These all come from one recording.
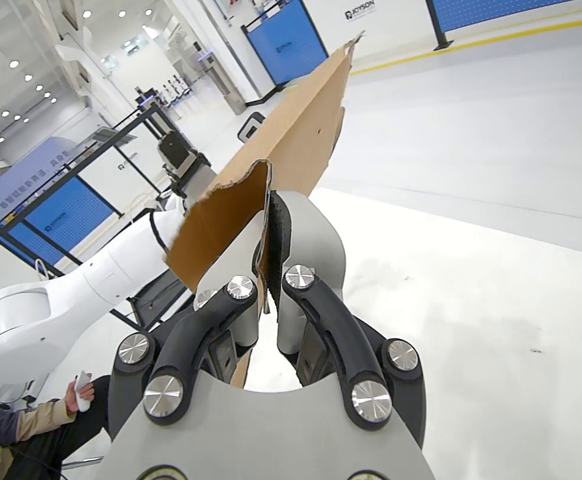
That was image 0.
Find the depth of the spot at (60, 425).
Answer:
78.3cm
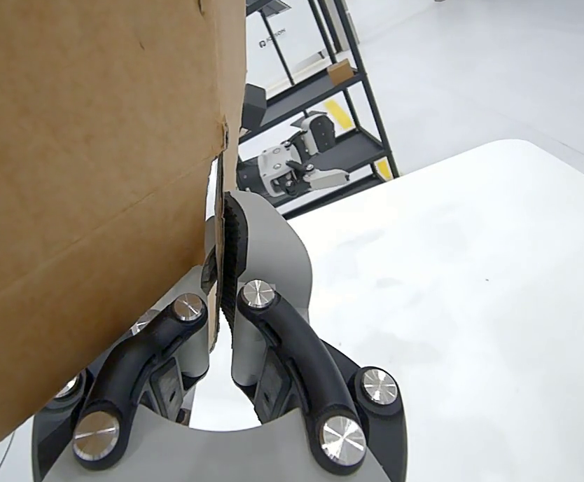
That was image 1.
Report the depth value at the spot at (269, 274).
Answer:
10.0cm
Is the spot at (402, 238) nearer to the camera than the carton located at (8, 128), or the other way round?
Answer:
The carton located at (8, 128)
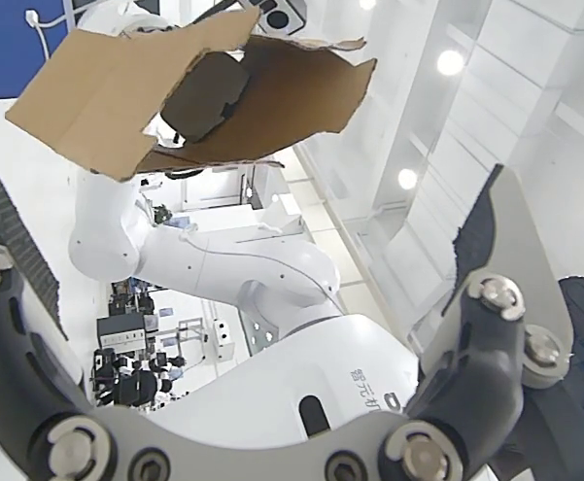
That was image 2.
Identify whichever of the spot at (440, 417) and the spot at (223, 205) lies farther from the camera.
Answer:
The spot at (223, 205)
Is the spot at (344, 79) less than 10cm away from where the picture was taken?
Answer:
No
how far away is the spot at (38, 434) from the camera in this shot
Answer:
6.9cm
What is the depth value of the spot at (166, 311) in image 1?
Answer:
8.3cm
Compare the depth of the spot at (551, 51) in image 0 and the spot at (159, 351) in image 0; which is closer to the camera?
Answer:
The spot at (159, 351) in image 0
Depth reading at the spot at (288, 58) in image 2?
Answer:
22.6cm
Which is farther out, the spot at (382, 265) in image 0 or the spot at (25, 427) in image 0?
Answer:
The spot at (25, 427) in image 0
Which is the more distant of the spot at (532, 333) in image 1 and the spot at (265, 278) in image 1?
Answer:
The spot at (532, 333) in image 1
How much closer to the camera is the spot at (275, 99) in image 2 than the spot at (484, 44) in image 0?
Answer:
184.9cm
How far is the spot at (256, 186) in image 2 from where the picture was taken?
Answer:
689.3cm
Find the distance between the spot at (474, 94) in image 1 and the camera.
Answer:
213.1cm
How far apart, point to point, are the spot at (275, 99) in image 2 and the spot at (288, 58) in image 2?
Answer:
2.2cm
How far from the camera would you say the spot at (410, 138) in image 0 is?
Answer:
183.1cm
